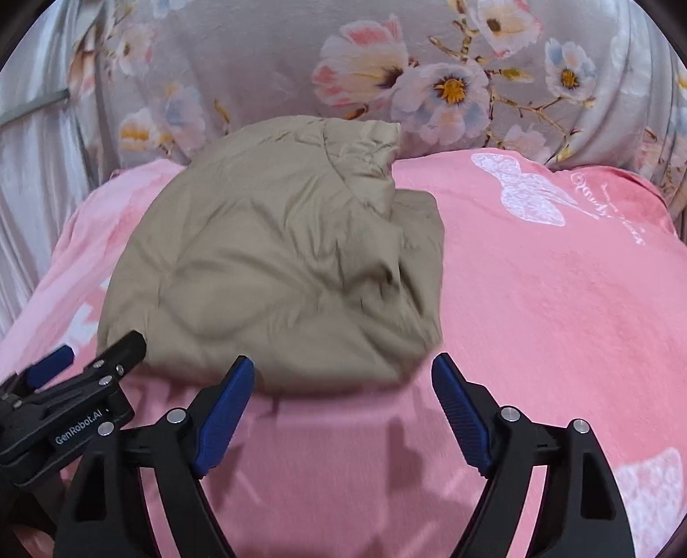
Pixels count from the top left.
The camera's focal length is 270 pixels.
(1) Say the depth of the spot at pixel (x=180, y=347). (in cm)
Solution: 12.3 cm
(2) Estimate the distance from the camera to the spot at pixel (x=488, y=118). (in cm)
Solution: 46.2 cm
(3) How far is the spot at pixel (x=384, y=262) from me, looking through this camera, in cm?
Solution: 13.7 cm
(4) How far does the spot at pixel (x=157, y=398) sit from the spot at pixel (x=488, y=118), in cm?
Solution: 70.6 cm
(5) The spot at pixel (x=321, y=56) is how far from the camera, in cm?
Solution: 37.0 cm
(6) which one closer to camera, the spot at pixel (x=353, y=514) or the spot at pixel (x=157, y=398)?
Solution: the spot at pixel (x=353, y=514)
